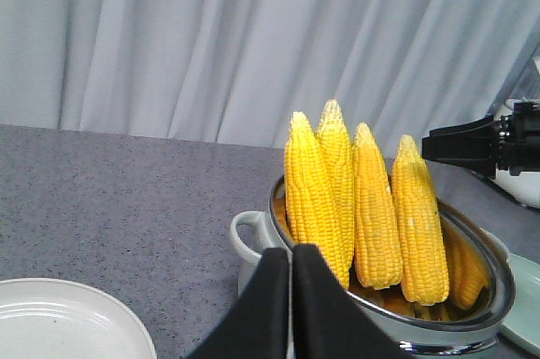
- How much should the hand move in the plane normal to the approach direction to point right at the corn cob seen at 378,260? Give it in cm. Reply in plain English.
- To line the gripper up with the corn cob seen at 378,260 in its own frame, it should move 9.5 centimetres to the right and 19.1 centimetres down.
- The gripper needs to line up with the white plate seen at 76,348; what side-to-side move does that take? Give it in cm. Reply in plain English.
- The side-to-side move that centers the gripper on the white plate seen at 76,348 is 17.2 centimetres to the left.
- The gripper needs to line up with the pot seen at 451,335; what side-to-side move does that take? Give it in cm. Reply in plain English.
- The side-to-side move that centers the gripper on the pot seen at 451,335 is 12.4 centimetres to the right.
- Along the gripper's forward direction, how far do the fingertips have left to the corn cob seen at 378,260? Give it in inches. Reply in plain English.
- In the gripper's forward direction, the gap from the tips to the corn cob seen at 378,260 measures 11.5 inches.
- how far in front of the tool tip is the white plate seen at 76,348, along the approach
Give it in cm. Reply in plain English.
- Counting only the direction the gripper points, the white plate seen at 76,348 is ahead of the jaw tips by 20.2 centimetres.
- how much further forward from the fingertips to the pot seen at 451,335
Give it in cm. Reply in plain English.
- The forward distance from the fingertips along the tool axis to the pot seen at 451,335 is 17.2 centimetres.
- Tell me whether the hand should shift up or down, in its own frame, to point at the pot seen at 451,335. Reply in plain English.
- To aim directly at the pot seen at 451,335, the end effector must shift, in its own frame, down.
